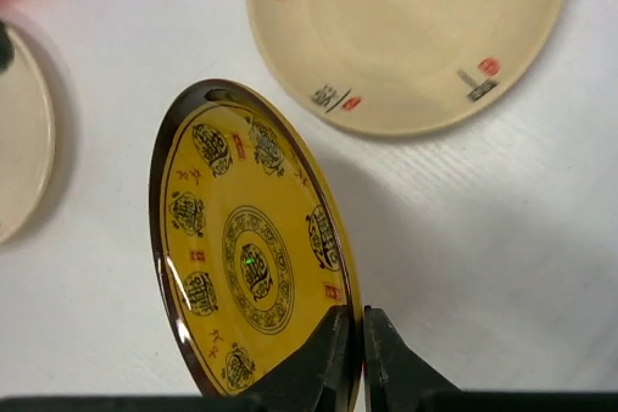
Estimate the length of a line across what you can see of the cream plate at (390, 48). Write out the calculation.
Physical span ≈ 13.9 cm
Opposite edges: (260, 47), (540, 47)
Span in the image = 540 - 260 = 280 px
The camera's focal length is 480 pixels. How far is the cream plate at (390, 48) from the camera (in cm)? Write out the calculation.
Depth = focal length · physical span / span in the image = 480 · 13.9 / 280 = 23.8 cm
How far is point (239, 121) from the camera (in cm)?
18.2
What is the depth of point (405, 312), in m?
0.250
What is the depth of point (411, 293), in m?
0.249
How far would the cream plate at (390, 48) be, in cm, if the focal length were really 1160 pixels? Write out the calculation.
Depth = focal length · physical span / span in the image = 1160 · 13.9 / 280 = 57.6 cm
